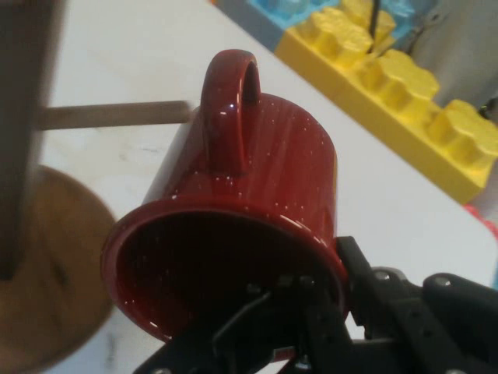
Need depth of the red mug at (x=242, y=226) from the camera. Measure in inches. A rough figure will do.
8in
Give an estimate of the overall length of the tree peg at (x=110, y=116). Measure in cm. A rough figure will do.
6cm
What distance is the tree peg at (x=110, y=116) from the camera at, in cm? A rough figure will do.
20cm
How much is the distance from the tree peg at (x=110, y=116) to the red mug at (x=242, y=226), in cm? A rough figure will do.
7cm
